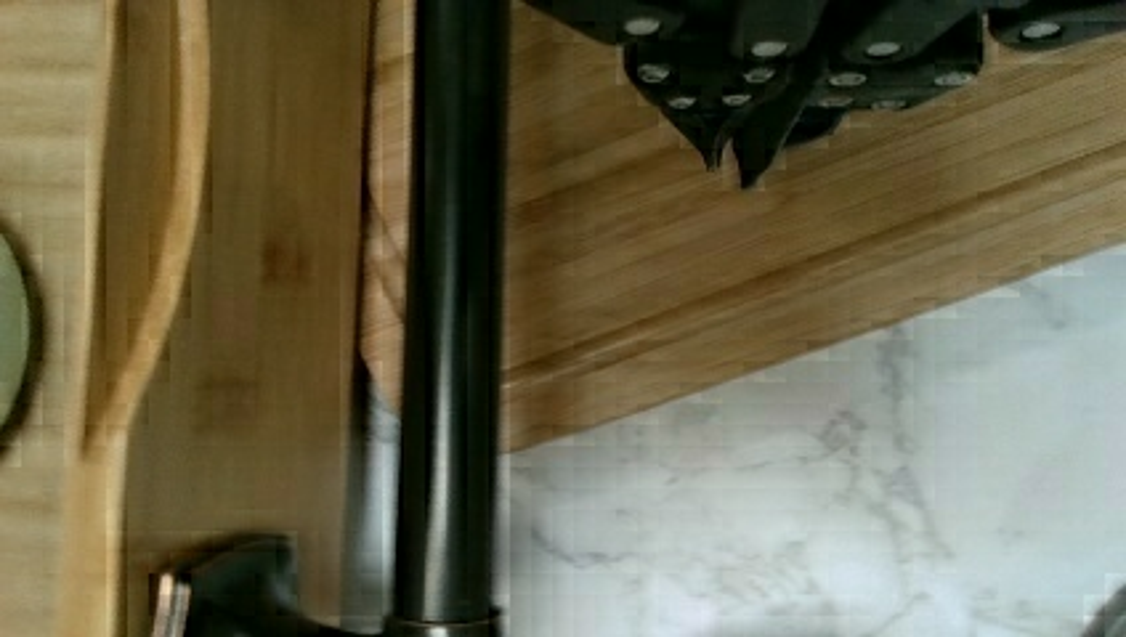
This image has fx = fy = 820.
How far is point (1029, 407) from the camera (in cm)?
23.2
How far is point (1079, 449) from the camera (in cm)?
22.9
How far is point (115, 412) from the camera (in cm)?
15.3
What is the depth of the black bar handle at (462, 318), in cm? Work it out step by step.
Actual size ≈ 2.0 cm
Edges: (407, 317), (500, 319)
Size in the image = √((500 − 407)² + (319 − 317)²) = 93 px
Depth = focal length × actual size / size in the image = 820 × 2.0 / 93 = 17.6 cm
